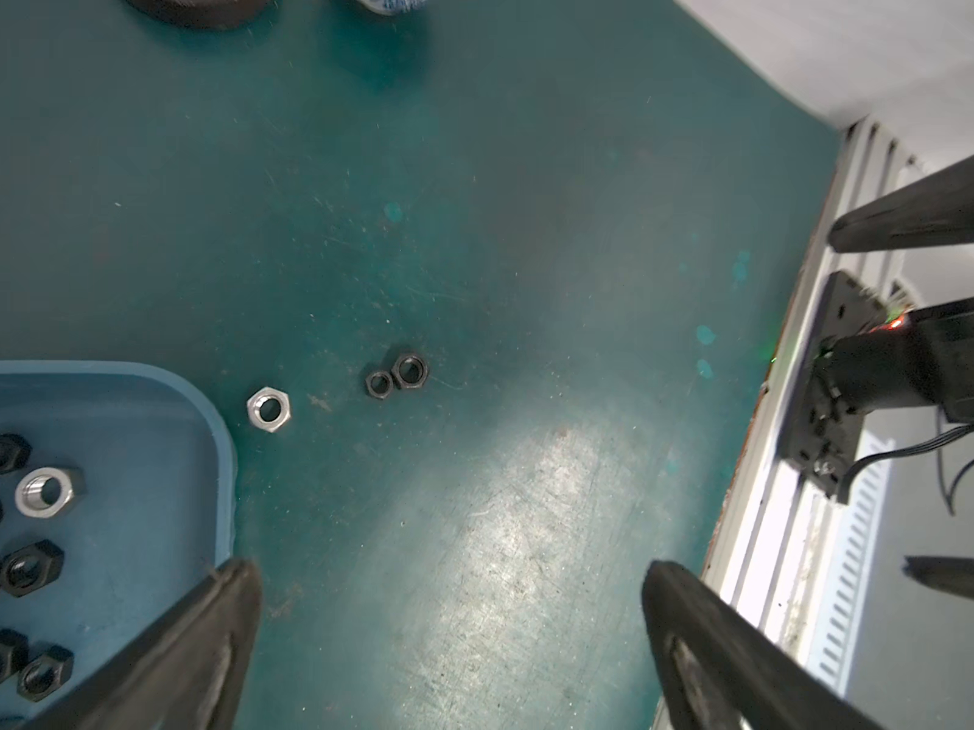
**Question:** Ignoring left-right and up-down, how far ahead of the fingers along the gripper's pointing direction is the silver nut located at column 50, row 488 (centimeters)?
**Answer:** That'd be 10.0 cm.

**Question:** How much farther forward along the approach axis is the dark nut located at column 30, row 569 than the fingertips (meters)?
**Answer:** The dark nut located at column 30, row 569: 0.076 m.

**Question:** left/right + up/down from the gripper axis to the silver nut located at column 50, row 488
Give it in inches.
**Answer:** It's 8.3 in left and 2.7 in down in the gripper's frame.

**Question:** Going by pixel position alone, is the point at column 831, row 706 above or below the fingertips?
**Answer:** The point at column 831, row 706 appears below the fingertips in the picture.

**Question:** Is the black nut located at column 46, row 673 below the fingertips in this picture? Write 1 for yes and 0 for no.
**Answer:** 1.

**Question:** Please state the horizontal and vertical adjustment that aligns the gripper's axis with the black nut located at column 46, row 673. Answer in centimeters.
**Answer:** The sideways and vertical offset from the gripper's axis to the black nut located at column 46, row 673 is 20.0 cm left and 13.4 cm down.

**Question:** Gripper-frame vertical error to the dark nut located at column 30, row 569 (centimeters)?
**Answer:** For the arm to point straight at the dark nut located at column 30, row 569, its up/down shift in the tool frame is 9.7 cm down.

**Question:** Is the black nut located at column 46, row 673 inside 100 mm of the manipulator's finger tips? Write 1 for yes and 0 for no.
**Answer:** 0

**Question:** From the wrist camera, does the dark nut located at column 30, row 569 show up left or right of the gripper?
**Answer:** left

